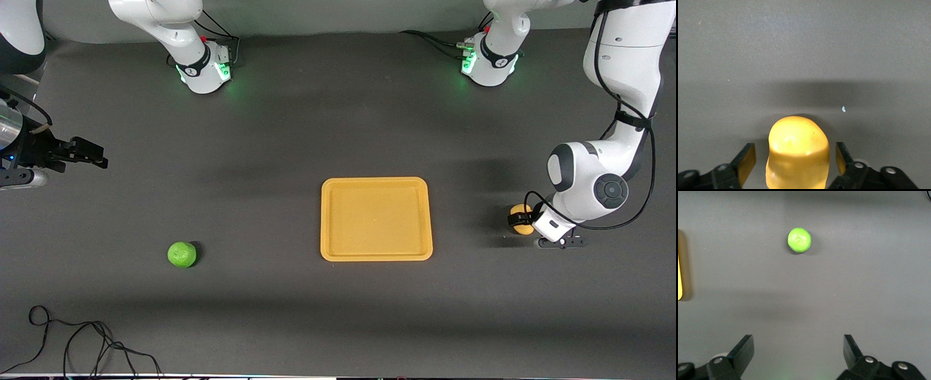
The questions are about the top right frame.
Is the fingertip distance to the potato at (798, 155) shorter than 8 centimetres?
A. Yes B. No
A. Yes

